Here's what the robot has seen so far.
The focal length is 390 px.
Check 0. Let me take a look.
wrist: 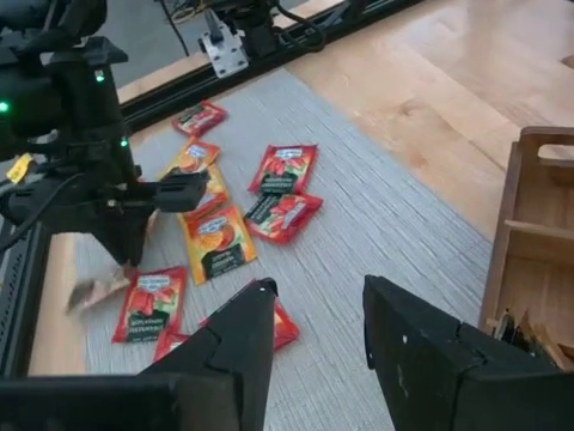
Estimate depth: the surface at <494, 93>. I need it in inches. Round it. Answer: 17 in
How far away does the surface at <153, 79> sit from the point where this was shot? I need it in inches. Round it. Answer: 27 in
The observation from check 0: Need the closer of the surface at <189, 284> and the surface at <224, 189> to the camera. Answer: The surface at <189, 284>
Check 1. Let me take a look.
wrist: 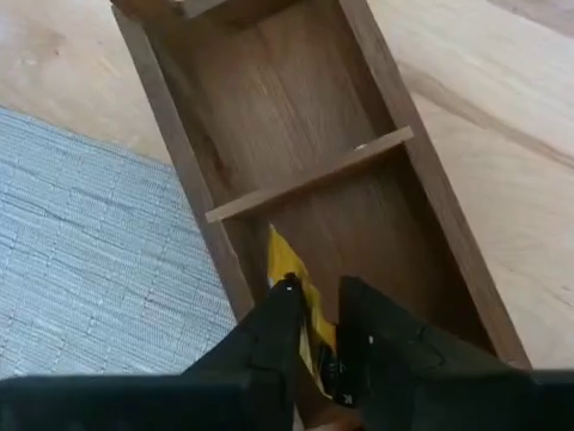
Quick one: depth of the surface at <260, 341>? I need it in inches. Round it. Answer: 3 in
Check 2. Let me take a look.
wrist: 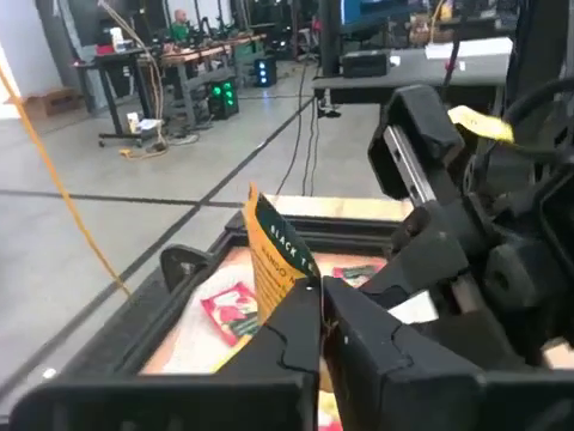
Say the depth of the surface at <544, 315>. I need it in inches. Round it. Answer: 5 in
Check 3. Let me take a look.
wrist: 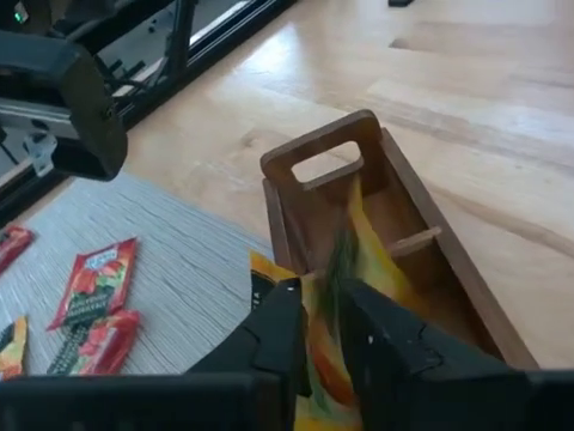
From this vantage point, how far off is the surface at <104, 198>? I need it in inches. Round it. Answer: 16 in
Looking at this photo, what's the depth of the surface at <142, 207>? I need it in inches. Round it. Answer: 14 in
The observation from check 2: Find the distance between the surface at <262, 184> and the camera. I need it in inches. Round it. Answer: 115 in
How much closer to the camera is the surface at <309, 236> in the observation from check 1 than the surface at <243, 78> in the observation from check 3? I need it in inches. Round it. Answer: 13 in
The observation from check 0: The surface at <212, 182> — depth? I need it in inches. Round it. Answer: 18 in
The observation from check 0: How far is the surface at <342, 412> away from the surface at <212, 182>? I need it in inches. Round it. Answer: 11 in
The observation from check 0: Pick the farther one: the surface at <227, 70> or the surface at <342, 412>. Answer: The surface at <227, 70>
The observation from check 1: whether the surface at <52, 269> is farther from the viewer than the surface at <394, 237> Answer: Yes
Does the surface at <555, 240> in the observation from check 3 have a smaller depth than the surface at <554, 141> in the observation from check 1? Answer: No
